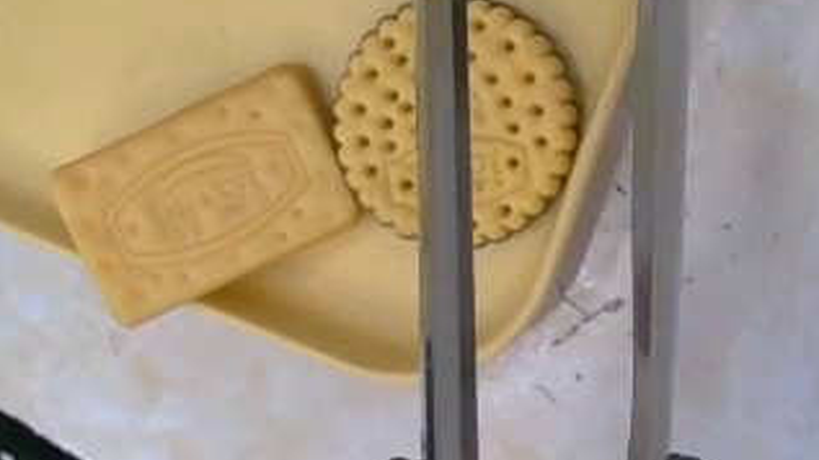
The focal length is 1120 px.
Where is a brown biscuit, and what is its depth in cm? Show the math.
Position in the image: (215, 192)
Edge pixels: (80, 255), (323, 142)
Span in the image = sqrt((323 - 80)^2 + (255 - 142)^2) = 268 px
True span ≈ 5.4 cm
Distance from the camera = focal length * true span / span in the image = 1120 * 5.4 / 268 = 22.6 cm
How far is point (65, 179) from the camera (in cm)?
22.4
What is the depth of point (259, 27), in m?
0.233
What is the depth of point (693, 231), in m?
0.226
